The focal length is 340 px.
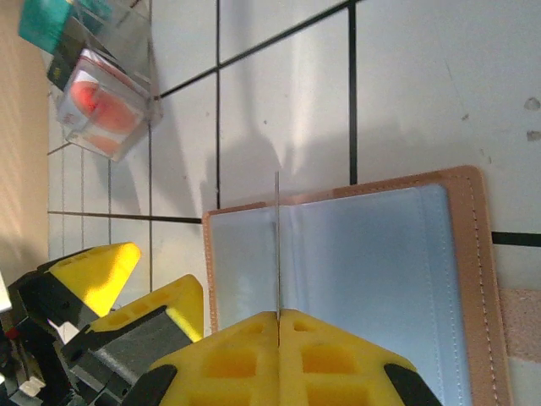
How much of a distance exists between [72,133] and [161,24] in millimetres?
128

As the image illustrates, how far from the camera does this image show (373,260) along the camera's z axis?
0.434ft

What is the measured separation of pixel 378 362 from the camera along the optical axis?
0.063 metres

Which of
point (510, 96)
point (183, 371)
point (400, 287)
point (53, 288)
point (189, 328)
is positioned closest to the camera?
point (183, 371)

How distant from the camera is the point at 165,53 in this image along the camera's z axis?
268mm

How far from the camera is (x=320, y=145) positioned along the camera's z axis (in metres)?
0.158

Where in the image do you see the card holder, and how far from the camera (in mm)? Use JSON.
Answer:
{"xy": [372, 255], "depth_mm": 133}

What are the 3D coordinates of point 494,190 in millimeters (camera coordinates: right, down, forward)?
(73, -5, 107)

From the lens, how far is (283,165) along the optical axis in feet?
0.574

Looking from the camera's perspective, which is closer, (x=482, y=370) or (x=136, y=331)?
(x=482, y=370)

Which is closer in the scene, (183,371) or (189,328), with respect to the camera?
(183,371)

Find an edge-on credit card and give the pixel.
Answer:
(277, 245)

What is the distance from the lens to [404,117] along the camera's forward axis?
0.423ft

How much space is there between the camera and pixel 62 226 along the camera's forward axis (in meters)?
0.508

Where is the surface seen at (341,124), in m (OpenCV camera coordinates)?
(0.032, -0.037, 0.149)

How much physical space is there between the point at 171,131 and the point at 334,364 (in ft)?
0.754

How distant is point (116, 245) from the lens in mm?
272

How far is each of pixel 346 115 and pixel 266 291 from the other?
3.73 inches

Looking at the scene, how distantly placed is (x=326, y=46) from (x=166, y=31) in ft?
0.559
